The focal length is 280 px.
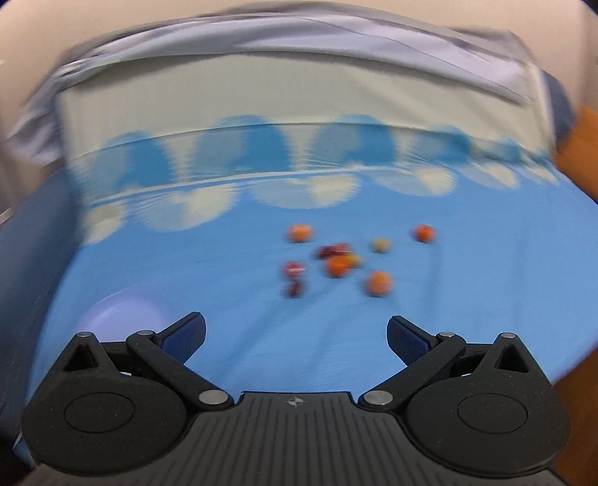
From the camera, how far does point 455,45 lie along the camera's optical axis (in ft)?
2.13

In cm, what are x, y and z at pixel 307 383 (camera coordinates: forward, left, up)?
(35.4, -1.3, -18.2)

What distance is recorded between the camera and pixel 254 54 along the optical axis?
0.55m

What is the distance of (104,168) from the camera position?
586mm

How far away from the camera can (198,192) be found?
689 millimetres

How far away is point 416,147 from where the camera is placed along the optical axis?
74.9cm

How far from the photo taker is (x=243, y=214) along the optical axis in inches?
26.28

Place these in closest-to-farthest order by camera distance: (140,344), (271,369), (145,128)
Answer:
(140,344), (271,369), (145,128)

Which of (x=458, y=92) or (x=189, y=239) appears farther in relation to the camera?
(x=458, y=92)

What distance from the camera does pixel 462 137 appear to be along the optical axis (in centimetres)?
75.1

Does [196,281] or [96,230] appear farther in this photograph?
[96,230]

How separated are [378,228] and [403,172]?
25.8 cm

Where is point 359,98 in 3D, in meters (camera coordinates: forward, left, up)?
(0.655, -0.167, 0.406)

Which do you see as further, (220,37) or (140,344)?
(220,37)

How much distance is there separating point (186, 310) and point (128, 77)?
0.59m

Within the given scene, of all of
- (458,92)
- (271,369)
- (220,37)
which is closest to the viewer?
(271,369)

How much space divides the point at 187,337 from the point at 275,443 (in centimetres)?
7.8

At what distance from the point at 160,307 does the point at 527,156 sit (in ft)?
4.50

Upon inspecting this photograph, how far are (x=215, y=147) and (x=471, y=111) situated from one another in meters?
0.81

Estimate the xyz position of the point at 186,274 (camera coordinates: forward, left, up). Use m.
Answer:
(0.510, 0.213, -0.045)

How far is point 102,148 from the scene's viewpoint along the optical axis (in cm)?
56.4

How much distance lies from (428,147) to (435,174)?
0.318ft

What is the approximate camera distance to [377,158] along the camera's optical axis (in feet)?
2.46
